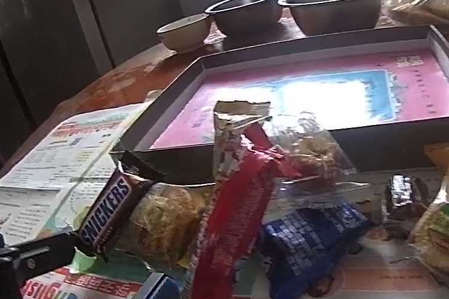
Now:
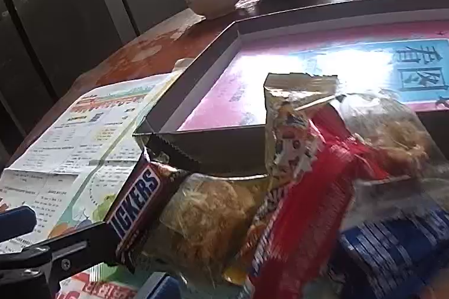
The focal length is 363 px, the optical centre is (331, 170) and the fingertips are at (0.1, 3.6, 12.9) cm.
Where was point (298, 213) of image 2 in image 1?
[227, 204]
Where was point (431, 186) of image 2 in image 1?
[342, 187]
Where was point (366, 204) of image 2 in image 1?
[287, 201]
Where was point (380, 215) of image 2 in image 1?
[298, 209]
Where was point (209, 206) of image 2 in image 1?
[168, 206]
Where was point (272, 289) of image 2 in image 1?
[208, 266]
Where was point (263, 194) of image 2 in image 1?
[210, 196]
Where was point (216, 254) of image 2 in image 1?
[173, 245]
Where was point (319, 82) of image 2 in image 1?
[256, 107]
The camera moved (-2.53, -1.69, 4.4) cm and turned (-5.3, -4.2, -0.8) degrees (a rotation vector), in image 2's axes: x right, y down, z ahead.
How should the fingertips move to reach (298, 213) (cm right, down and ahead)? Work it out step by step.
Match in image 1: (227, 204)
Lens distortion: small
With the camera's turn undone = (227, 204) rotated by (5.3, 4.2, 0.8) degrees = (255, 169)
Disparity in y = 169 − 213 = -44 px
Pixels from centre = 169 − 170 = -1 px
Depth = (focal length × move down − pixels from centre × move ahead) ÷ disparity = (363 × (-1.69) − (-1) × 4.4) ÷ (-44) = (-613.47 − (-4.4)) ÷ (-44) = -609.07 ÷ (-44) = 13.8 cm
Right of the camera = (x − centre x) × depth ÷ focal length = (298 − 331) × 13.8 ÷ 363 = -1.3 cm
Down from the camera = (y − centre y) × depth ÷ focal length = (213 − 170) × 13.8 ÷ 363 = 1.6 cm
From the fingertips = (right, down, depth) − fingertips = (-1.3, 1.6, 13.8) − (0.1, 3.6, 12.9) = (-1.4, -2.0, 0.9) cm
Is that point where the fingertips would close? maybe
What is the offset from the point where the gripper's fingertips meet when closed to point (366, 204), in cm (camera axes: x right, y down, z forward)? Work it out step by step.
Match in image 1: (287, 201)
Lens distortion: small
With the camera's turn undone = (287, 201) rotated by (5.3, 4.2, 0.8) degrees = (314, 167)
Disparity in x = 314 − 366 = -52 px
Pixels from centre = 314 − 331 = -17 px
Depth = (focal length × move right − pixels from centre × move ahead) ÷ disparity = (363 × (-2.53) − (-17) × 4.4) ÷ (-52) = (-918.39 − (-74.8)) ÷ (-52) = -843.59 ÷ (-52) = 16.2 cm
Right of the camera = (x − centre x) × depth ÷ focal length = (366 − 331) × 16.2 ÷ 363 = 1.6 cm
Down from the camera = (y − centre y) × depth ÷ focal length = (204 − 170) × 16.2 ÷ 363 = 1.5 cm
From the fingertips = (right, down, depth) − fingertips = (1.6, 1.5, 16.2) − (0.1, 3.6, 12.9) = (1.5, -2.1, 3.3) cm
Is that point where the fingertips would close? no
